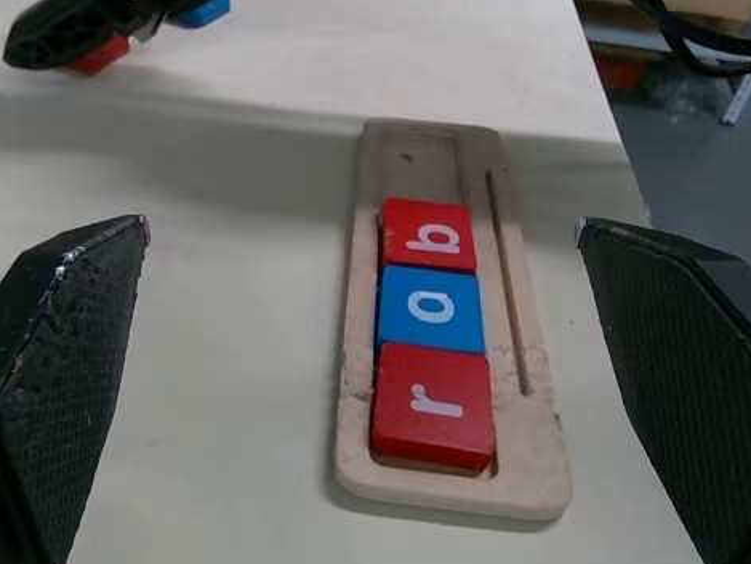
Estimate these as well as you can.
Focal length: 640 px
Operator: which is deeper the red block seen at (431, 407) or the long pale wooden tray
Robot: Measured from the camera, the farther of the red block seen at (431, 407) and the long pale wooden tray is the long pale wooden tray.
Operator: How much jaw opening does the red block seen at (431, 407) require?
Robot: The real-world width of the red block seen at (431, 407) is close to 3.1 cm.
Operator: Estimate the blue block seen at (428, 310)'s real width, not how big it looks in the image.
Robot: Side to side, the width of the blue block seen at (428, 310) is about 3.1 cm.
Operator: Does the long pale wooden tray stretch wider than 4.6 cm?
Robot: Yes.
